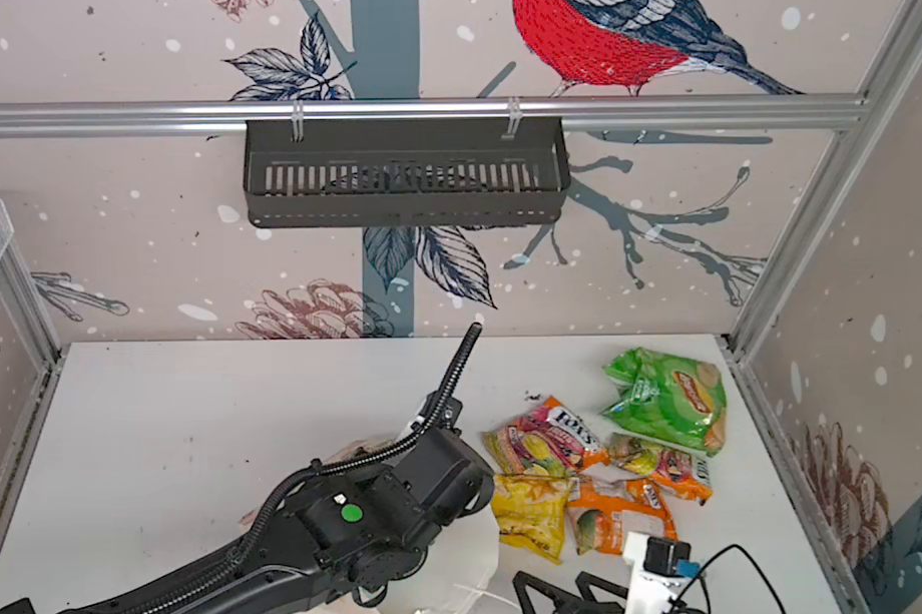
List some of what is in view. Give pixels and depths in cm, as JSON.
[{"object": "Fox's fruits candy packet", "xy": [553, 438], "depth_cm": 106.2}, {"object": "green snack packet", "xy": [679, 398], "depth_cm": 104.3}]
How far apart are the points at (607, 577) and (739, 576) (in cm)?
17.3
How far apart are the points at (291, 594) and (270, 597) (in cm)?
1.4
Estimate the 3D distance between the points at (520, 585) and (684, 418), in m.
0.51
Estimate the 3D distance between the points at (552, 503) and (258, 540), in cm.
56.7
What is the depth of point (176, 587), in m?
0.47
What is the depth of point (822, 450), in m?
1.06
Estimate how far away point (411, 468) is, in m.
0.57
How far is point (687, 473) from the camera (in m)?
0.98
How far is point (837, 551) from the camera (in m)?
1.03
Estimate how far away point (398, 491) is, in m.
0.57
